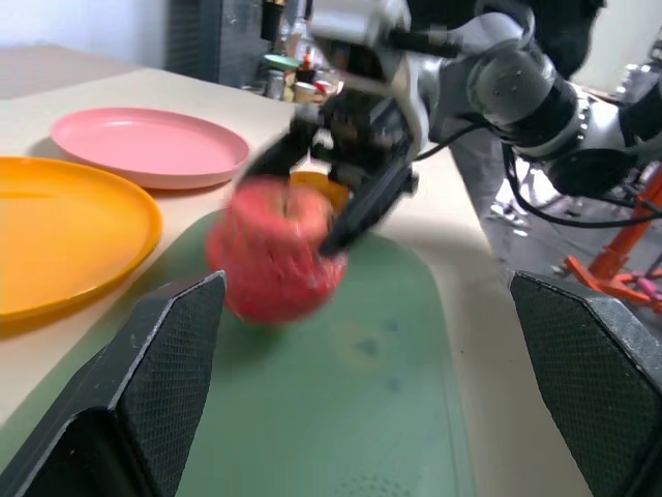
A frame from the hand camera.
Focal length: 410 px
Along the viewing direction, how far away is the spot at pixel (299, 273)?
Answer:
21.2 centimeters
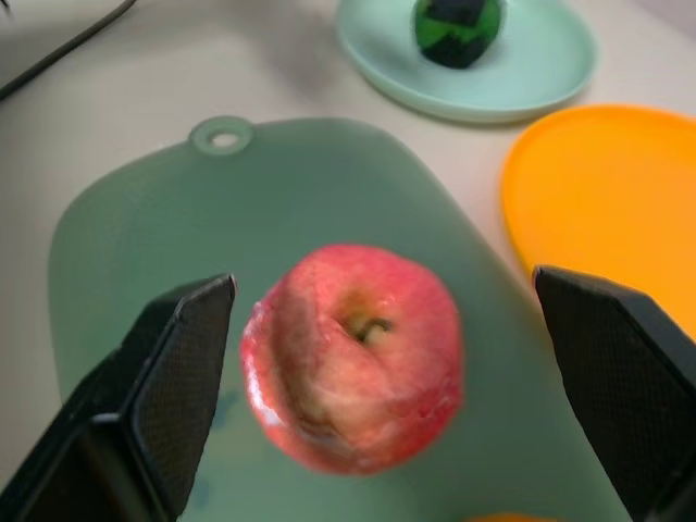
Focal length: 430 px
Along the viewing direction, how far away is the spot at pixel (372, 296)?
Answer:
14.0 centimeters
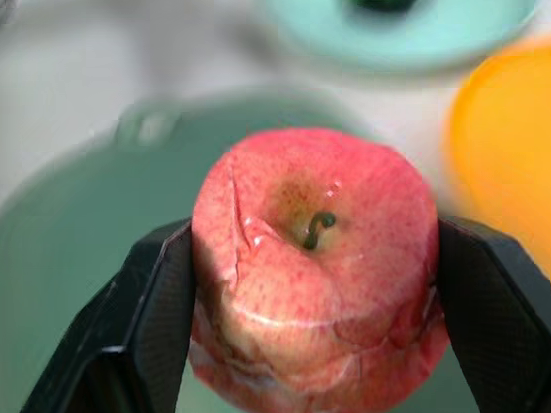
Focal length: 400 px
Along the viewing direction, how far away is the spot at pixel (389, 280)?
Answer:
7.6 centimeters
